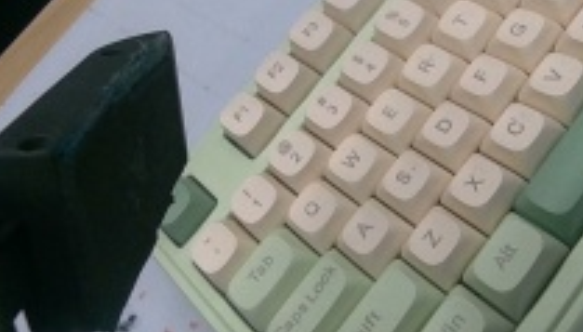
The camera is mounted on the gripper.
The spot at (4, 210) is how far from the camera? No need to be exact.
Answer:
3 inches
Could you estimate how far the spot at (79, 107) is from the camera? No need to be exact.
Answer:
3 inches
How much distance separates the camera from the spot at (101, 213)? No need to be exact.
Answer:
3 inches
Please estimate how far the spot at (118, 297) lies from the spot at (79, 107). No need to be exact.
Answer:
1 inch
How far does the camera sit from the spot at (118, 297)? No need to be exact.
Answer:
4 inches
